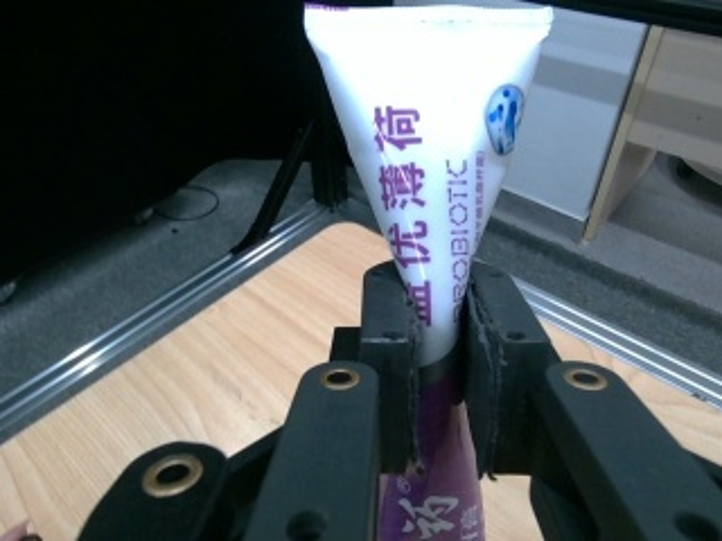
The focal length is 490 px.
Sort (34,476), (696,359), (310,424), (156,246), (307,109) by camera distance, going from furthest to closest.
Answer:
(156,246)
(307,109)
(696,359)
(34,476)
(310,424)

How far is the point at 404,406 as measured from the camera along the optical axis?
0.077 m

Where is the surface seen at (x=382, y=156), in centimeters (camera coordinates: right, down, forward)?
(0.4, -1.8, 7.8)

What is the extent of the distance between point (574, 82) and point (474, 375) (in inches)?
52.08

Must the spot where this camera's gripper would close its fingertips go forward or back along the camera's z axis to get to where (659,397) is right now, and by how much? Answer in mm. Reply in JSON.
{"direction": "forward", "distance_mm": 234}

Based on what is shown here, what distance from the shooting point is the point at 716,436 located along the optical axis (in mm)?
322

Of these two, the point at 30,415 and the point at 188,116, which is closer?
the point at 30,415

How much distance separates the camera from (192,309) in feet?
4.324

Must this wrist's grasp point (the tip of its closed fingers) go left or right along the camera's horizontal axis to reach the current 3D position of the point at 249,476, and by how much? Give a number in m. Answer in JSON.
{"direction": "left", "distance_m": 0.030}

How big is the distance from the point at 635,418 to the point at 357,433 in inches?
1.38

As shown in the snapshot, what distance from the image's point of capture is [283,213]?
157.6cm

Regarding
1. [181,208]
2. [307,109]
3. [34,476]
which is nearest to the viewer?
[34,476]

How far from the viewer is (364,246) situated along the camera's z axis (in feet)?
1.606

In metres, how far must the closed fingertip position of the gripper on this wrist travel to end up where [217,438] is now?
0.279

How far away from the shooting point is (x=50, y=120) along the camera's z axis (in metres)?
1.182

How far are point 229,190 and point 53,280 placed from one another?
0.595 m

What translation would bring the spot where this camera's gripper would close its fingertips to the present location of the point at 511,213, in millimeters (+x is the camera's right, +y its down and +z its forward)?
(459, -188, 1409)

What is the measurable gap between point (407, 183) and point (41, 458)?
0.369 metres

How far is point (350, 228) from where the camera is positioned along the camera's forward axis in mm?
510

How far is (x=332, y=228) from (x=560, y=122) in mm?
1017

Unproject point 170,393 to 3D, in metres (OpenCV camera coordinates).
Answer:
(-0.141, 0.092, 0.372)

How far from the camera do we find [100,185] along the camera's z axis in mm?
1365

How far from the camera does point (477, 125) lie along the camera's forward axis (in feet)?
0.247

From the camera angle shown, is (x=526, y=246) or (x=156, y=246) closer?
(x=526, y=246)

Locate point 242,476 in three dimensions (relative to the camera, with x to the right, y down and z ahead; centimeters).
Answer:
(-1.5, 2.7, 6.4)

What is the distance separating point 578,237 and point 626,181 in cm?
25.0

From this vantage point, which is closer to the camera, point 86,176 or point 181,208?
point 86,176
